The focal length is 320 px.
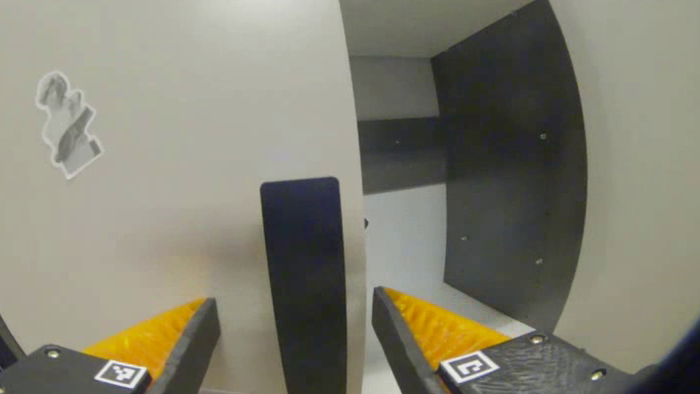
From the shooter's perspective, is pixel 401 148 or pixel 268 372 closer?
pixel 268 372

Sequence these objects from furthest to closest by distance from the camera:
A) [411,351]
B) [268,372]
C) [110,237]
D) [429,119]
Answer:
[429,119] > [268,372] > [110,237] > [411,351]

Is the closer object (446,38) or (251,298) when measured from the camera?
(251,298)

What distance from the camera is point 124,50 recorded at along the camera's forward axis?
119mm

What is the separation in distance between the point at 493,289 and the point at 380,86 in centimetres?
39.3

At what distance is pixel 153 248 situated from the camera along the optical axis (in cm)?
14.2

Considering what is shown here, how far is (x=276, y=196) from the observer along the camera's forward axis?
4.46 inches

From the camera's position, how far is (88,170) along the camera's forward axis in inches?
4.85

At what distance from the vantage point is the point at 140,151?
0.132 meters

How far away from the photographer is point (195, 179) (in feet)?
0.472

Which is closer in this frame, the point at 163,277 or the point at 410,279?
the point at 163,277

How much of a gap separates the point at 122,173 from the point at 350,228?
0.408 feet

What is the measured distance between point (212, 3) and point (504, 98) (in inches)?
13.45

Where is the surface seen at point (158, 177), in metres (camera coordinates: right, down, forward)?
(-0.095, -0.008, 0.138)

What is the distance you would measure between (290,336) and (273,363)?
6.8cm

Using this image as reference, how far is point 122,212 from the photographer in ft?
0.437

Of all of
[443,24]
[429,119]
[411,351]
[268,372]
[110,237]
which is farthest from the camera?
[429,119]

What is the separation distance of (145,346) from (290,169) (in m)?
0.116

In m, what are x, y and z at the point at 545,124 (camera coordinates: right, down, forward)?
(0.218, -0.075, 0.292)

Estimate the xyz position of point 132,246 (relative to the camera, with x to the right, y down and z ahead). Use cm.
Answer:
(-11.1, 3.6, 13.7)

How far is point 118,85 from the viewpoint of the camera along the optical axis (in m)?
0.122

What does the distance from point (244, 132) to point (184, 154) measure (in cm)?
3.3

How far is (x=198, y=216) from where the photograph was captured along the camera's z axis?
0.147 metres
